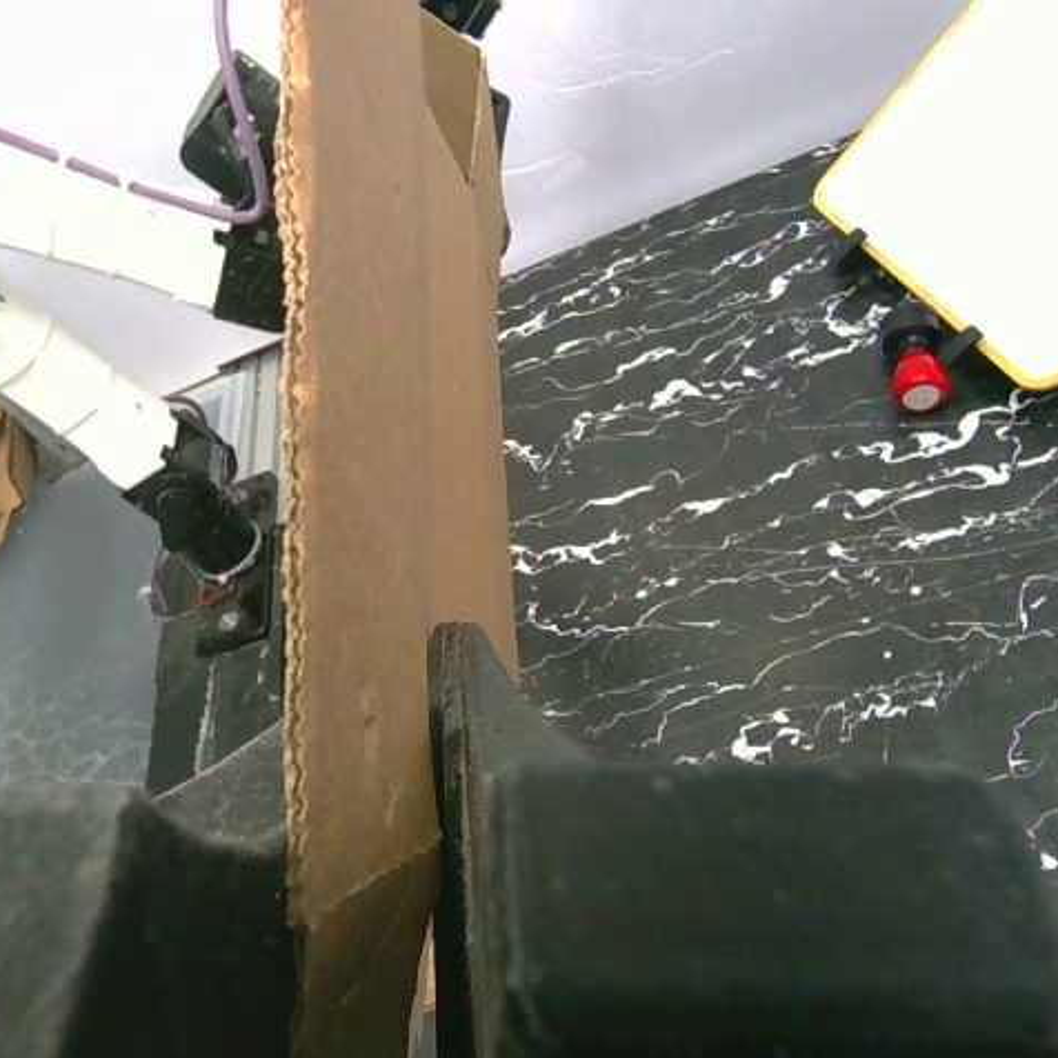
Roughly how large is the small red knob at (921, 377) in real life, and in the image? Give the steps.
Actual span: about 4.3 cm
Opposite edges: (921, 350), (921, 412)
Apparent span = 412 - 350 = 62 px
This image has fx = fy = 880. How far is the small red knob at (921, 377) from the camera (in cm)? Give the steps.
Depth = focal length * actual span / apparent span = 880 * 4.3 / 62 = 61.0 cm
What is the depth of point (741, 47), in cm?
80.1
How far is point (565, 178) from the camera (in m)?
0.878
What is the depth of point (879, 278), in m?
0.707
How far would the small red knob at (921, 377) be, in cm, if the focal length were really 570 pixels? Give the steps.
Depth = focal length * actual span / apparent span = 570 * 4.3 / 62 = 39.5 cm
